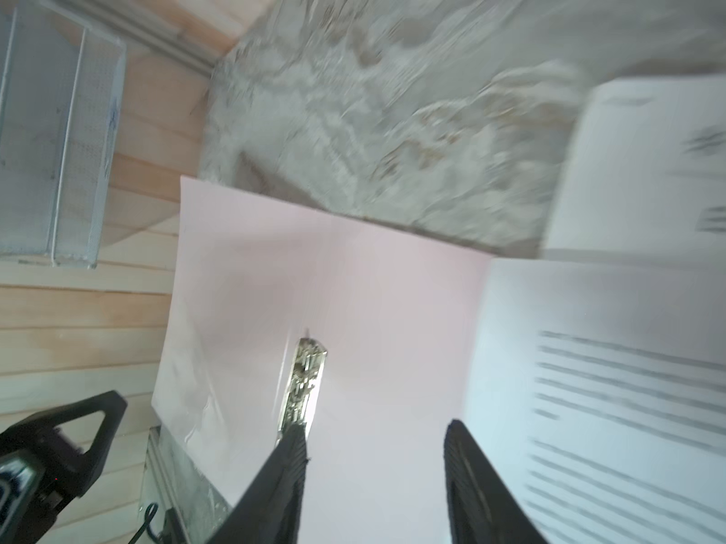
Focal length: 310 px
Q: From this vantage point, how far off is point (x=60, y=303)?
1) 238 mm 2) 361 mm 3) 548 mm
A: 3) 548 mm
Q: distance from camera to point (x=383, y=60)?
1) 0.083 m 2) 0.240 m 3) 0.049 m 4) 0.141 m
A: 2) 0.240 m
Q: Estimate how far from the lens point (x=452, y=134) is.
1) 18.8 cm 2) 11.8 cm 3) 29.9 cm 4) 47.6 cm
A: 1) 18.8 cm
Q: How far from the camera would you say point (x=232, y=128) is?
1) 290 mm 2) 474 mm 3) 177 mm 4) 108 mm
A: 2) 474 mm
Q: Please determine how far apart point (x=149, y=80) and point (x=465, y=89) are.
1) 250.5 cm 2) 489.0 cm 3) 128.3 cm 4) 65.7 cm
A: 4) 65.7 cm
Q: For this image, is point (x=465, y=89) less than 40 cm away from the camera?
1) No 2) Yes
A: 2) Yes
